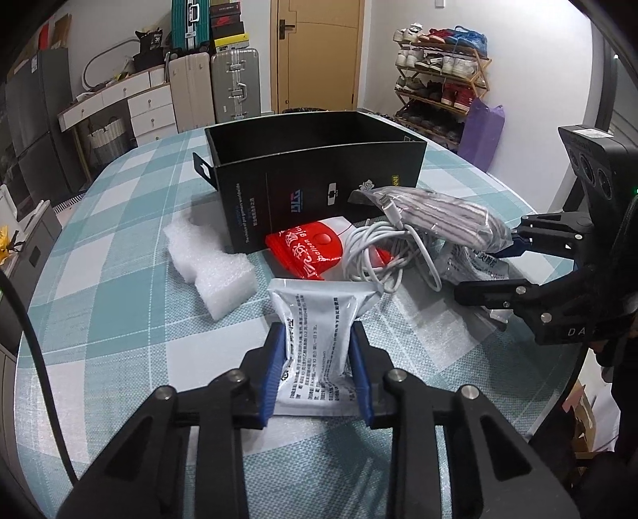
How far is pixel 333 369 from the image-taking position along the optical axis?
0.110 meters

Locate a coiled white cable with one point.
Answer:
[383,252]

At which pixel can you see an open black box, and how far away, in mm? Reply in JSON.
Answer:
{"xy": [315, 176], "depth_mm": 161}

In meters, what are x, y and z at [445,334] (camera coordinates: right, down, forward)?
(0.082, 0.044, 0.139)

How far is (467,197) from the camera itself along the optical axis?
271 millimetres

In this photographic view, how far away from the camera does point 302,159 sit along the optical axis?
0.148 metres

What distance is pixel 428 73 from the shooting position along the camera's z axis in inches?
44.00

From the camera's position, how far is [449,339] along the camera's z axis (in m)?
0.136

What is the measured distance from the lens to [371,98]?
2.068 m

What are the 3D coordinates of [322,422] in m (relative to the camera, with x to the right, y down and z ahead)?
(0.002, 0.077, 0.103)

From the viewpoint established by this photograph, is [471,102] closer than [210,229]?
No

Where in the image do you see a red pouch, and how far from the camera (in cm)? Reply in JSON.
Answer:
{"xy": [307, 252], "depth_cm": 14.8}

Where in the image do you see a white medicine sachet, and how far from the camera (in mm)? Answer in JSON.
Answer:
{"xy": [319, 331], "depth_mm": 116}

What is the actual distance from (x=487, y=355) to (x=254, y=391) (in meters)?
0.145

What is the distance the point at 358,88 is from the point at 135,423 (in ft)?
9.386

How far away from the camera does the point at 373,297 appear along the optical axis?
0.411 ft

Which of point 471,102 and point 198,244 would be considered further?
point 471,102

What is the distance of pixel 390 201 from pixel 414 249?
0.135 feet

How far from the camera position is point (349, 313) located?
0.380ft

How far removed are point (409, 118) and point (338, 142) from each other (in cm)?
160.5

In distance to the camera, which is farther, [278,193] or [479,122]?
[479,122]

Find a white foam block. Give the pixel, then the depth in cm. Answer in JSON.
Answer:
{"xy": [211, 266], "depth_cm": 14.0}
